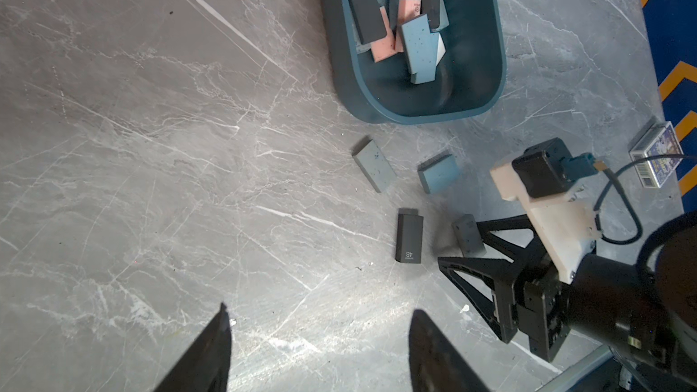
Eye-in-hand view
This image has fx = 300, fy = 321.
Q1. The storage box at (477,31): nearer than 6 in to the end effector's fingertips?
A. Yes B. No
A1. B. No

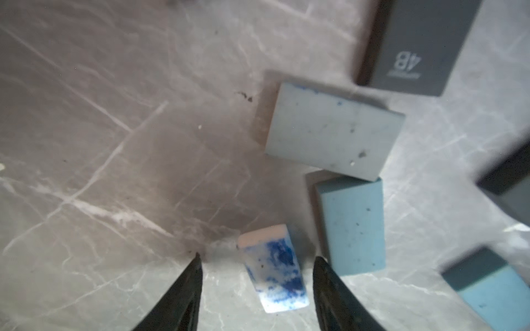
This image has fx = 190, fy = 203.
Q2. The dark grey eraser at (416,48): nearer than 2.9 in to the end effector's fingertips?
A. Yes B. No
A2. B. No

